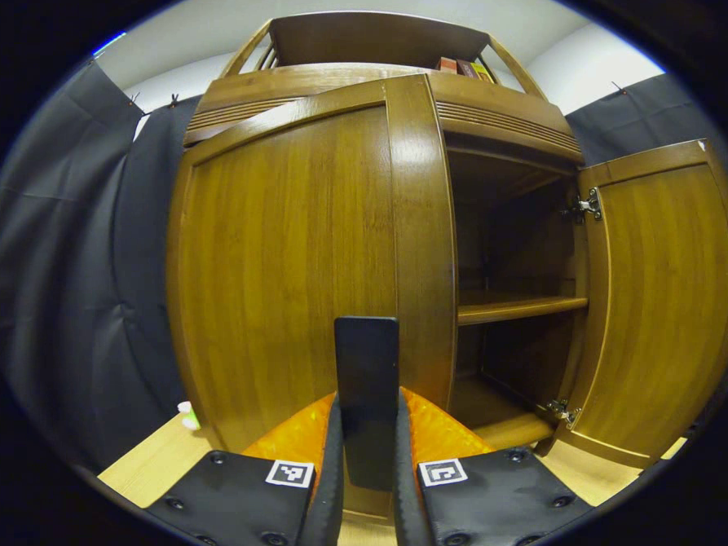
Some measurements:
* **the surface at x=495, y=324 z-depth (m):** 0.580
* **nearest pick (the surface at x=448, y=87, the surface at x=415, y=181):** surface at x=415, y=181
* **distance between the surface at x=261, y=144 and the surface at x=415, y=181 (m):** 0.132
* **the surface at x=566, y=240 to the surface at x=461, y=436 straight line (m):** 0.405
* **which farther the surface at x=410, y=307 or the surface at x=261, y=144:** surface at x=261, y=144
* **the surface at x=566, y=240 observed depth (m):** 0.330
